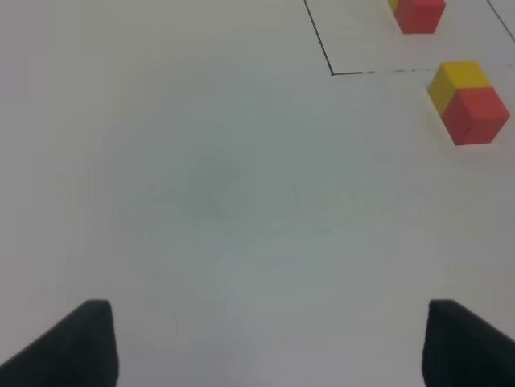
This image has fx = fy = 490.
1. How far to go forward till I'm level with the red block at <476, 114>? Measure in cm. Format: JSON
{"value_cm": 35.0}
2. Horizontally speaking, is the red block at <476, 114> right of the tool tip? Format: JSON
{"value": true}
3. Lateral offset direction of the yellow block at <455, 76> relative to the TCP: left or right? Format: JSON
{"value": "right"}
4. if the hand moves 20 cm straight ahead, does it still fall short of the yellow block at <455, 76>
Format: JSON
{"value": true}
